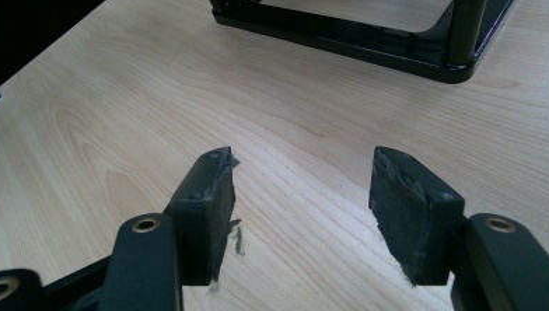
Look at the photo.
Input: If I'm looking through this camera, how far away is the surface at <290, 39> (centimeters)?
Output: The depth is 28.3 centimeters.
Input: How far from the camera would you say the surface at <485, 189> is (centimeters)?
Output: Close to 16.6 centimeters.
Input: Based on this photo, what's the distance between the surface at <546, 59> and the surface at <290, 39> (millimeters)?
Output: Around 190 millimeters, point to point.
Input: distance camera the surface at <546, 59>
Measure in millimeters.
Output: Approximately 194 millimeters.
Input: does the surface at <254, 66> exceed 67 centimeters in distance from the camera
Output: Nope
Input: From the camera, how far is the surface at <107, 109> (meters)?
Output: Its depth is about 0.324 meters.
